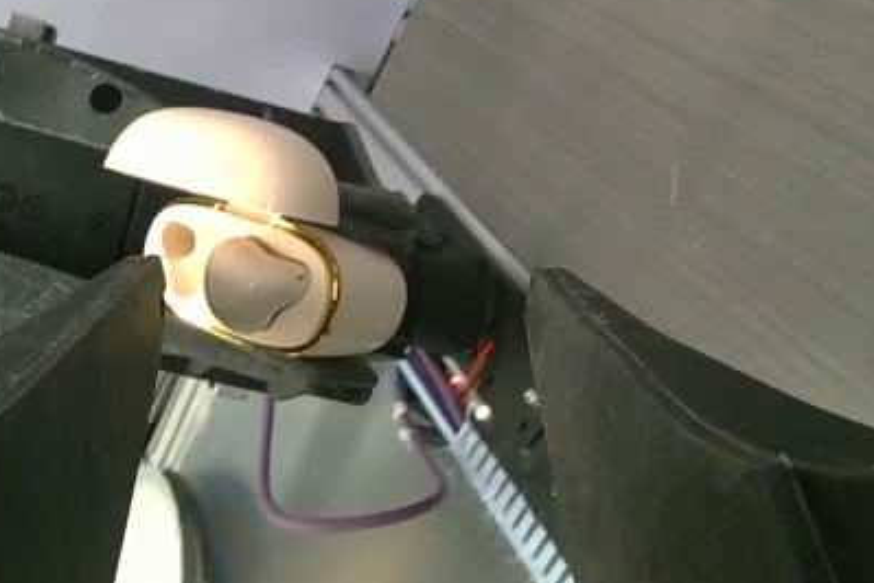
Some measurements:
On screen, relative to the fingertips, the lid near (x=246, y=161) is higher.
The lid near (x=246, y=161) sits 2.8 centimetres from the gripper's fingertips.
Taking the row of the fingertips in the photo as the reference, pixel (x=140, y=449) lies below it.
